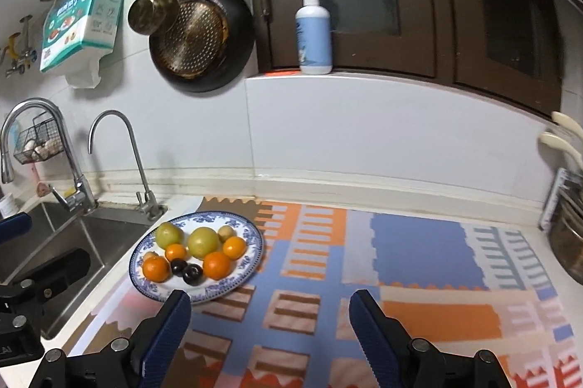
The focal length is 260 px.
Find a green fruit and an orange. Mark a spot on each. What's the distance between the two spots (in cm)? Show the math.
Green fruit: pixel (202, 241), depth ≈ 36.1 cm
Orange: pixel (216, 267), depth ≈ 33.1 cm
Difference in the image plane ≈ 4.2 cm
Depth difference = 36.1 - 33.1 = 3.0 cm
Straight-line distance = sqrt(difference in the image plane^2 + depth difference^2) = sqrt(4.2^2 + 3.0^2) = 5.2 cm
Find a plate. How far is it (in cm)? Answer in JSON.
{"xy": [209, 289], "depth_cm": 32.0}
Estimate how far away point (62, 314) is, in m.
0.288
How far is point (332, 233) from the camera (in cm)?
41.9
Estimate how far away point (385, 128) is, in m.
0.403
